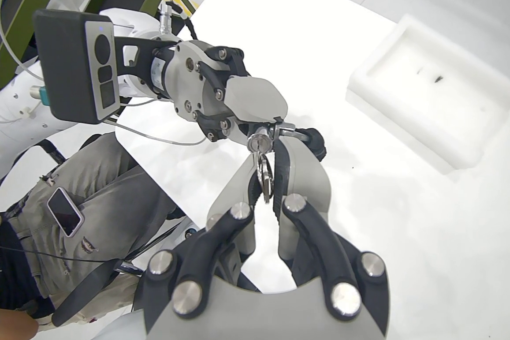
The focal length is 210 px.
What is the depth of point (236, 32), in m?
0.501
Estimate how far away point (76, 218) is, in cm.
59.2
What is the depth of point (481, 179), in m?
0.349
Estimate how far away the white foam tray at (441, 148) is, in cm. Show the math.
Physical span: about 16.9 cm
Opposite edges: (408, 133), (464, 50)
Span in pixels = sqrt((464 - 408)^2 + (133 - 50)^2) = 100 px
Depth = focal length * physical span / span in pixels = 210 * 16.9 / 100 = 35.5 cm
